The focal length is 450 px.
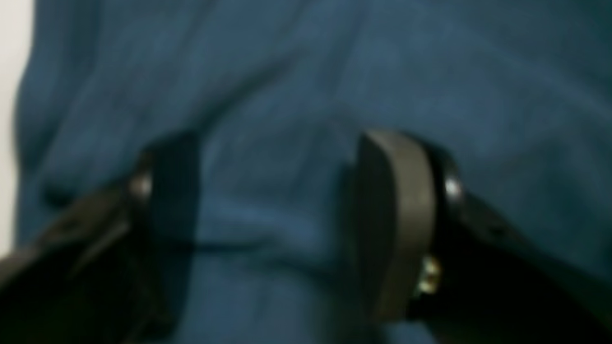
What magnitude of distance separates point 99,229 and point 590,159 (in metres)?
0.139

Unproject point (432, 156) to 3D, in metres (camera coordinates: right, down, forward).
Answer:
(0.025, -0.003, 0.090)

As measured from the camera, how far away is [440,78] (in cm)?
13.7

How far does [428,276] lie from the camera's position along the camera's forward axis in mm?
89

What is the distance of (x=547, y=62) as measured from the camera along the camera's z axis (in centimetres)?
14.2

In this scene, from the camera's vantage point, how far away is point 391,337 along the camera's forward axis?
0.126m

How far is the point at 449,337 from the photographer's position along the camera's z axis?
0.087m

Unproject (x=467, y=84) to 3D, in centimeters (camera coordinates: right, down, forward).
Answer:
(4.8, -2.6, 13.8)

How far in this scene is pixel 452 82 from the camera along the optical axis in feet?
0.451

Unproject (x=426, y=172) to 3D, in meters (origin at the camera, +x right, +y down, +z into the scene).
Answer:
(0.023, 0.000, 0.086)

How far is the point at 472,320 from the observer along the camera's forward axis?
8.1 centimetres

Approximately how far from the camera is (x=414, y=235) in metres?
0.084

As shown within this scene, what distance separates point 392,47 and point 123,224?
0.307 feet

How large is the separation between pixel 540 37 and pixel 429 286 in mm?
95

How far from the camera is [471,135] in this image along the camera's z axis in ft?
0.443
